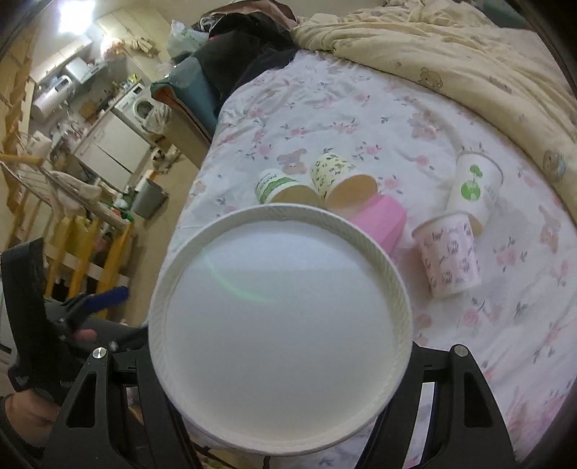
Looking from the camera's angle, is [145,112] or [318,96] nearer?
[318,96]

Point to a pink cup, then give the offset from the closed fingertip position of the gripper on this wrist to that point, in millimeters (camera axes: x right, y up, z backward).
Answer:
[379, 220], offset (97, 56, -74)

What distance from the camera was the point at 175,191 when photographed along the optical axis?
1.43 meters

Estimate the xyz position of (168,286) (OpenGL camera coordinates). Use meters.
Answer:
(-0.039, -0.016, -0.070)

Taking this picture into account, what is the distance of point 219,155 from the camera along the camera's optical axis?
0.44 meters

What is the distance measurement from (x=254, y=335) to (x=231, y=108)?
607 mm

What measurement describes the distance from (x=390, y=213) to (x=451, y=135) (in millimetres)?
215

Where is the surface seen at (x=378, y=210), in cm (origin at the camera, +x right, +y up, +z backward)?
(10.0, 3.0, -20.9)

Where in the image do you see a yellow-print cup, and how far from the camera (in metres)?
[339, 177], 0.227 metres

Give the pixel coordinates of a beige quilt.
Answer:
(469, 47)

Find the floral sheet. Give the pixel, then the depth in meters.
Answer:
(361, 108), 0.357 meters

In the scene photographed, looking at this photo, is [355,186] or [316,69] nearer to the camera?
[355,186]

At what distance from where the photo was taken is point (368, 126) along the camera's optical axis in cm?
33.0

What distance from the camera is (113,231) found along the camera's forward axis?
1639 millimetres

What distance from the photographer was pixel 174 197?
4.600 ft

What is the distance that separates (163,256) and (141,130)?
74.73 inches

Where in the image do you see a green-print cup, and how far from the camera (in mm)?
(274, 188), 253 mm

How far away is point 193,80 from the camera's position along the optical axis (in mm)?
451

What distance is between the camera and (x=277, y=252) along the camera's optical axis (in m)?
0.07

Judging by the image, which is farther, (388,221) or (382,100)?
(382,100)

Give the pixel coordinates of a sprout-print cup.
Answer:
(472,188)

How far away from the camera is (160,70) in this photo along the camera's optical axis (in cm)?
66.1

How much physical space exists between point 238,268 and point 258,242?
0.035 feet
